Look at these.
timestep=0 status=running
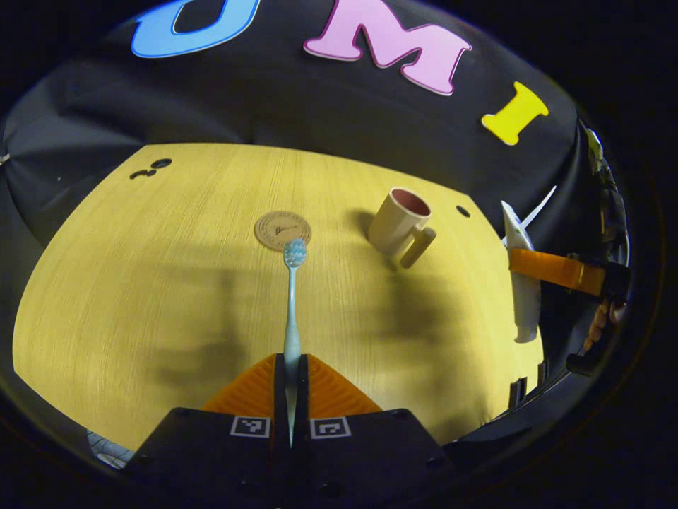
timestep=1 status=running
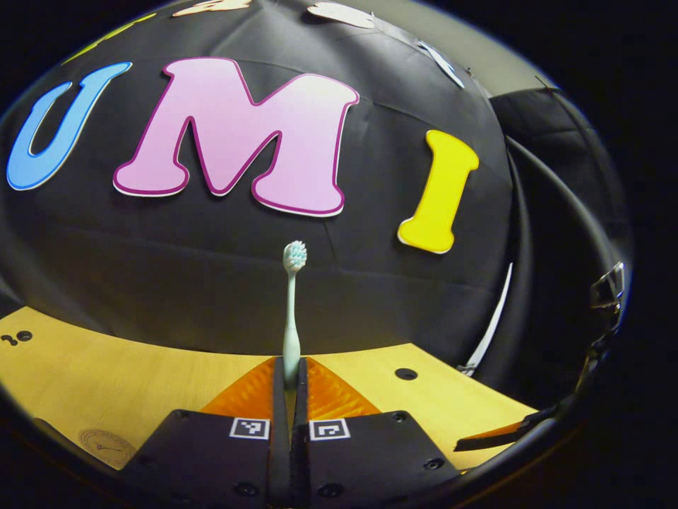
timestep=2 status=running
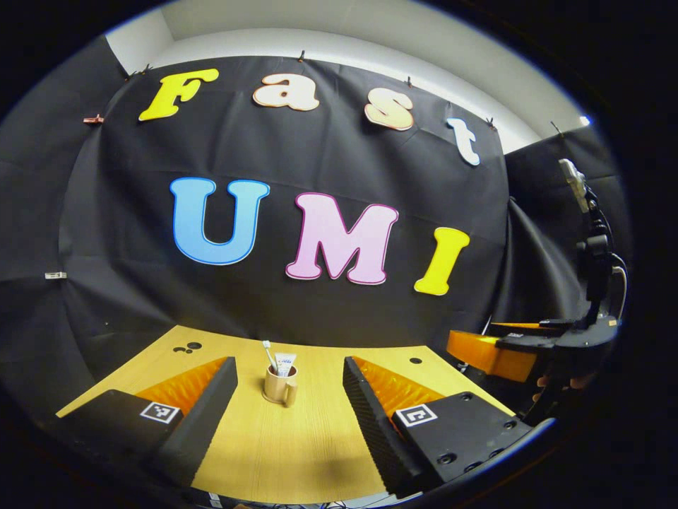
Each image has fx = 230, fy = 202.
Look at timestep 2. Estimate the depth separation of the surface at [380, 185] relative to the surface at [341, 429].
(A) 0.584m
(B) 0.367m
B

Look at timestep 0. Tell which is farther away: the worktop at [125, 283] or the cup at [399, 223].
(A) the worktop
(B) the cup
B

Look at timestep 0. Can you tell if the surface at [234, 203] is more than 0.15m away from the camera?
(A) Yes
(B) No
A

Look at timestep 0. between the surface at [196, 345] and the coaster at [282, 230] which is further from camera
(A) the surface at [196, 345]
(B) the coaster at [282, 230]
B

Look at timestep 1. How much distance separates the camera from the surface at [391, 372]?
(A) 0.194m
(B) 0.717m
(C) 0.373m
C

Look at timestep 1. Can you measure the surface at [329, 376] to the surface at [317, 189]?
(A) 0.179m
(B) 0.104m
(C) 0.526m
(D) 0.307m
D

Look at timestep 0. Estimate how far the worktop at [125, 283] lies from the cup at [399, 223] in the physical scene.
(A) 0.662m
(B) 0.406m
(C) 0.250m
B

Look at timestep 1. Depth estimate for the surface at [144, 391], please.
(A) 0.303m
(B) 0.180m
B

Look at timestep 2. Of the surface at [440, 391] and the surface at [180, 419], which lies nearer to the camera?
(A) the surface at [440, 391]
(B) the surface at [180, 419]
B

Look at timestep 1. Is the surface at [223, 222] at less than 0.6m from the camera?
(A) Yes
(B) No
A

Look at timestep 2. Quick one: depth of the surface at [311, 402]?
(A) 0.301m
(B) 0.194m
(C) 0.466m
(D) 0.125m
C

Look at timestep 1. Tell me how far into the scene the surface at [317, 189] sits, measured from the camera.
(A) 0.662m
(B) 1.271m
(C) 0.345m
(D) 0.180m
C

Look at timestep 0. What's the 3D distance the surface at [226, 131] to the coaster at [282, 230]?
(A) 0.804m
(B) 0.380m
B

